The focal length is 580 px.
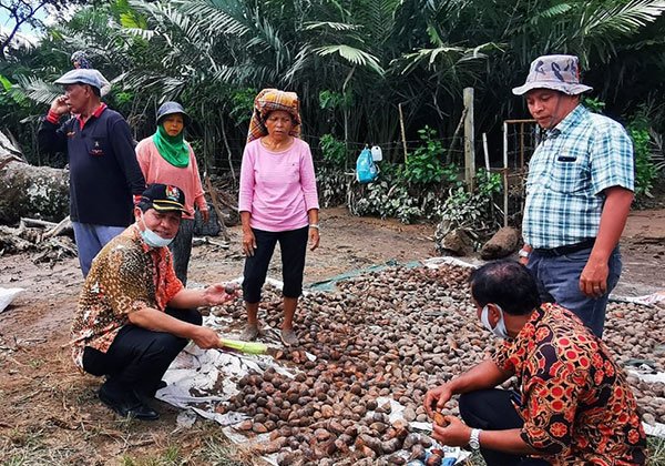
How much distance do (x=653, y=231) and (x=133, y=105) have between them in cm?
946

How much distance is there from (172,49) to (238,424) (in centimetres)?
922

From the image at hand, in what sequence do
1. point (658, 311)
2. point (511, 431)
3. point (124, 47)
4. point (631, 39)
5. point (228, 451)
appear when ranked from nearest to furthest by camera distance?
1. point (511, 431)
2. point (228, 451)
3. point (658, 311)
4. point (631, 39)
5. point (124, 47)

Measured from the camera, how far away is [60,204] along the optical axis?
7547 millimetres

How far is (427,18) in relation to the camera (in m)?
8.30

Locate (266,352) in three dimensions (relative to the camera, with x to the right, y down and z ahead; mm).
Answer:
(-377, 681, 3289)

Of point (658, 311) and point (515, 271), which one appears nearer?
point (515, 271)

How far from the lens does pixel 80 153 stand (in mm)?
3322

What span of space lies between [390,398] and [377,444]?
20.0 inches

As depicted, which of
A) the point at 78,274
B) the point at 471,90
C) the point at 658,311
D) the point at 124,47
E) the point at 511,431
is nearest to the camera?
the point at 511,431

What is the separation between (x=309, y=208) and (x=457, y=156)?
556 centimetres

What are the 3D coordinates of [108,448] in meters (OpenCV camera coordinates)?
(-0.95, 0.91, 2.44)

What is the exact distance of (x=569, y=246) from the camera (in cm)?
227

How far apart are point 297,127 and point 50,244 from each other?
4148 mm

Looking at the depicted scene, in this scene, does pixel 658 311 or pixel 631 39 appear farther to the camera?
pixel 631 39

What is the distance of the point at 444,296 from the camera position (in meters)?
4.80

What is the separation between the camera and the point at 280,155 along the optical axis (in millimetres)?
3416

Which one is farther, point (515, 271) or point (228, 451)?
point (228, 451)

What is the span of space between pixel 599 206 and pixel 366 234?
5704 mm

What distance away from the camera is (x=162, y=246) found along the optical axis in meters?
2.68

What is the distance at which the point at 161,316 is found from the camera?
254 centimetres

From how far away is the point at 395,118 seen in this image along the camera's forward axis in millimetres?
9203

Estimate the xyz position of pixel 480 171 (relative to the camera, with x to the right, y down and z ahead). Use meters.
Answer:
(1.98, -0.82, 7.71)
